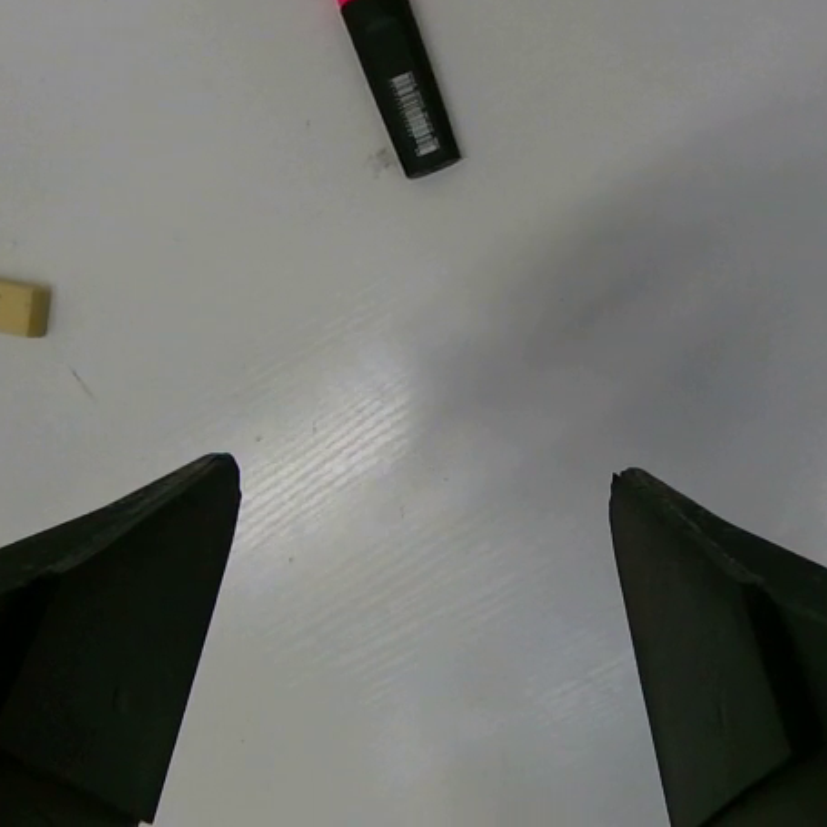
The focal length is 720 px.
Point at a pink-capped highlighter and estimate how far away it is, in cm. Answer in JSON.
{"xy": [395, 31], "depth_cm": 28.1}
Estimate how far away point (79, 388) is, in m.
0.32
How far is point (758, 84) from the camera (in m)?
0.28
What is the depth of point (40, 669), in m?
0.08
